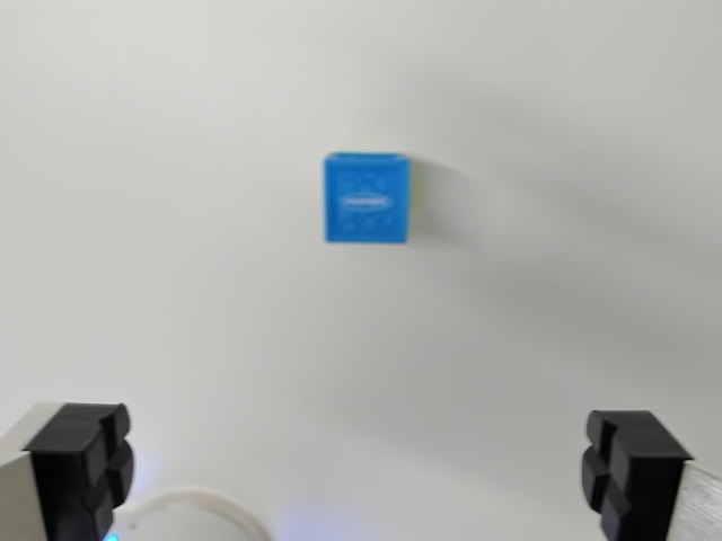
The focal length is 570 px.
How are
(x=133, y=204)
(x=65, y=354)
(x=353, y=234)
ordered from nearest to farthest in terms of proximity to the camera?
(x=353, y=234), (x=133, y=204), (x=65, y=354)

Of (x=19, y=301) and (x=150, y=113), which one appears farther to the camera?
(x=19, y=301)

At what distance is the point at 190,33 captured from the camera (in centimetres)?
42.7

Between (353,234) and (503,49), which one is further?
(503,49)

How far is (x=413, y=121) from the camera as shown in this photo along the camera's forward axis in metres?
0.443

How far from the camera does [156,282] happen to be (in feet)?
1.576

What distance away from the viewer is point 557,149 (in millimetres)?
447

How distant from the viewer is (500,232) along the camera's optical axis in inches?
18.39

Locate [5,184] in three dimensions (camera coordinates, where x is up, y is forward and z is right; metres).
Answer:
(0.071, 0.457, -0.290)

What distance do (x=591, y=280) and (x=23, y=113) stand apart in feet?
1.545

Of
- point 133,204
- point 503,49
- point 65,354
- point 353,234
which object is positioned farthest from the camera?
point 65,354

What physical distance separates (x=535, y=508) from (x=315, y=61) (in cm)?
44.2

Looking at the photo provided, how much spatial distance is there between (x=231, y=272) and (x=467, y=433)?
254 mm

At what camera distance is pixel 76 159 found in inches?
17.83

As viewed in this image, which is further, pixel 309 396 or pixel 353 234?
pixel 309 396

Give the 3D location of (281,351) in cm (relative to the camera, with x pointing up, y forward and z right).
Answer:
(-6.8, 49.7, -7.7)

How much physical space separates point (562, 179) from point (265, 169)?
235mm

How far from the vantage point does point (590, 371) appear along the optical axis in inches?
19.68

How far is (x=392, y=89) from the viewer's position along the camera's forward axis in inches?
17.18

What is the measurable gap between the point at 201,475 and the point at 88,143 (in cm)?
30.6

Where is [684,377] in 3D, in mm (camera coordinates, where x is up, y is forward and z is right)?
(-90, 500, 273)

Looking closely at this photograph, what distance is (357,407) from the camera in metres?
0.512
